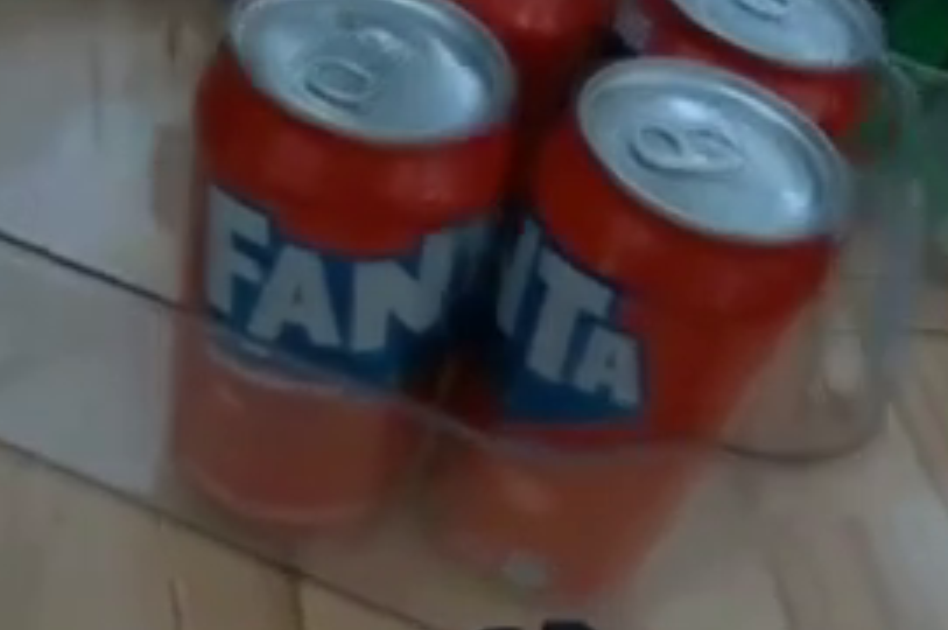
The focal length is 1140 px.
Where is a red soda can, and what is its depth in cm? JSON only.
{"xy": [358, 92], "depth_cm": 21.2}
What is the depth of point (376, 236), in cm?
22.1
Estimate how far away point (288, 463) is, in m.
0.277
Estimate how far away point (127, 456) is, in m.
0.307
